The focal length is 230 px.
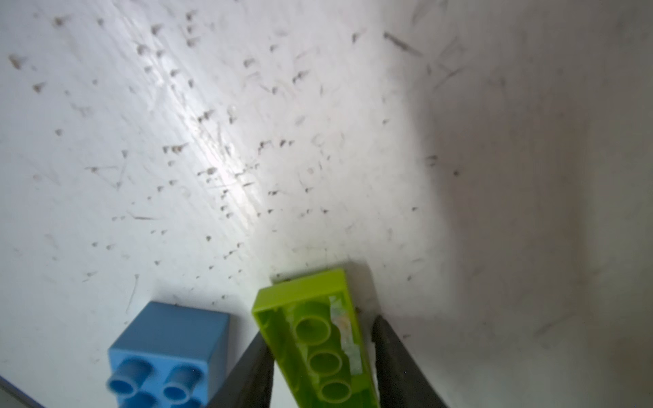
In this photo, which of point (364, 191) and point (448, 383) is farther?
point (448, 383)

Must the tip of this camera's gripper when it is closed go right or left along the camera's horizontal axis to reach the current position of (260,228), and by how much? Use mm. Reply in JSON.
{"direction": "left", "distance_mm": 21}

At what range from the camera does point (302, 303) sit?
0.260 feet

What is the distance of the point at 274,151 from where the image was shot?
0.230 ft

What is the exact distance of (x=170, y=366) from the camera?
76 mm

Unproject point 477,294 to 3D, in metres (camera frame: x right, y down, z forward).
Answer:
(0.060, 0.035, 0.090)

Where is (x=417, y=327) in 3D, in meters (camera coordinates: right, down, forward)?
(0.039, 0.050, 0.096)

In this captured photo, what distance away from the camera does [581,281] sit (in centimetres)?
8.8

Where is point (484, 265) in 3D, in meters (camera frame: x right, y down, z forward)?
(0.059, 0.023, 0.085)

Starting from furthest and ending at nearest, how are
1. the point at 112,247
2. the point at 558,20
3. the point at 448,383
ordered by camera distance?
1. the point at 448,383
2. the point at 112,247
3. the point at 558,20

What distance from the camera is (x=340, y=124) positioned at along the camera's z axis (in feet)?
0.222

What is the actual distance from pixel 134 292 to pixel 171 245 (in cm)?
2.7

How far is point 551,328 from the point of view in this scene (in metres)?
0.097

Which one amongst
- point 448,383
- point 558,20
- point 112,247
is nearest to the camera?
point 558,20

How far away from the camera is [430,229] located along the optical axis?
0.080 meters

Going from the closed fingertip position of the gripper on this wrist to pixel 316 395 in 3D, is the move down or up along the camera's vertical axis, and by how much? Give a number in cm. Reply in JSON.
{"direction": "down", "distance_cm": 2.7}

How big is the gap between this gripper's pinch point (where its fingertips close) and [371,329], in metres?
0.020

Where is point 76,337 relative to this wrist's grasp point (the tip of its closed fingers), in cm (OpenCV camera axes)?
(-10.4, 0.4, 0.2)

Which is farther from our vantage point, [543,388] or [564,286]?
[543,388]

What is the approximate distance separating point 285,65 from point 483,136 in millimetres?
61

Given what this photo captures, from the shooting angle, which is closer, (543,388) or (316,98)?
(316,98)

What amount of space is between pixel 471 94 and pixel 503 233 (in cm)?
4.7

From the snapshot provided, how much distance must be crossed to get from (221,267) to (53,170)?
0.190 feet

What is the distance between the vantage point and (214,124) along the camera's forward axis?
67 millimetres

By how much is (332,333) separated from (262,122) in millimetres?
72

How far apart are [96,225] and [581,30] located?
0.508 feet

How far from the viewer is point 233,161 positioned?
71mm
